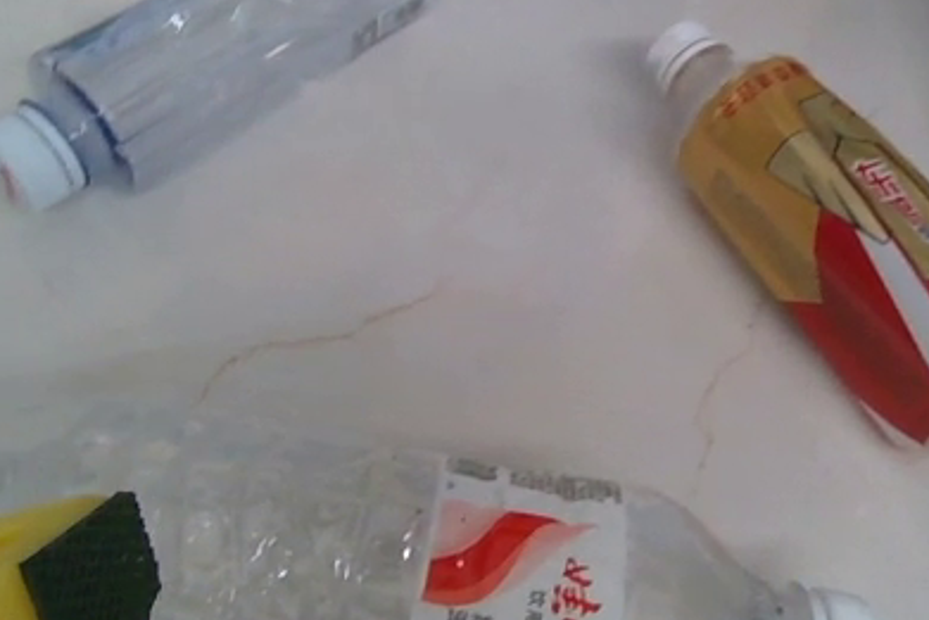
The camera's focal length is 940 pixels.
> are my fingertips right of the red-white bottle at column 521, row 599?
yes
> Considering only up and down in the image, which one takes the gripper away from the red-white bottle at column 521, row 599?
up
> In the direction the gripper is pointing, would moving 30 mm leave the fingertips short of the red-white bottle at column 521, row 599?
yes
